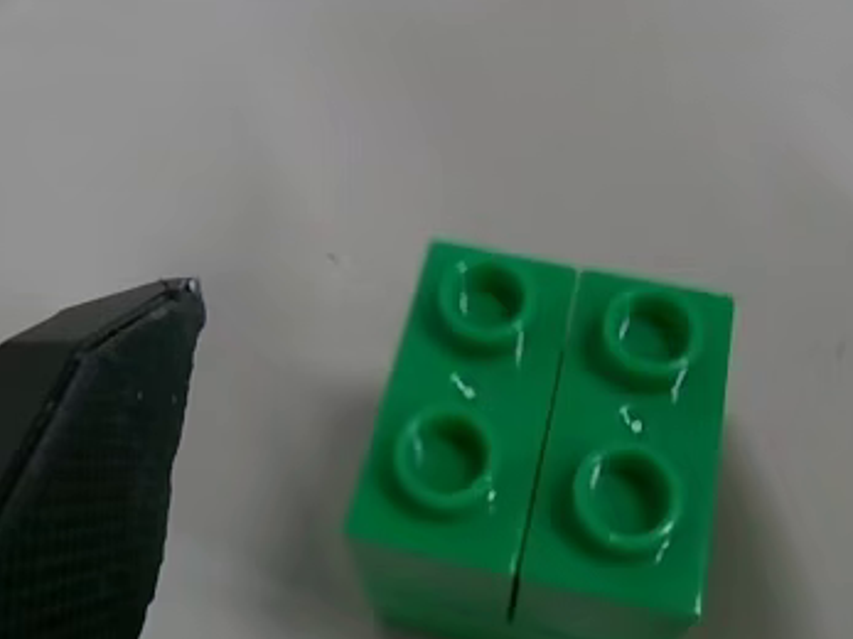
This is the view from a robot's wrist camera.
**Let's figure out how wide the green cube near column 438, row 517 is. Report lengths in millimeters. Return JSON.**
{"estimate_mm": 17}

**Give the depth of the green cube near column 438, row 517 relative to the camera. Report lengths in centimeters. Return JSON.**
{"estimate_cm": 9.4}

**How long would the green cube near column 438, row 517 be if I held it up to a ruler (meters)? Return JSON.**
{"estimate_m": 0.044}

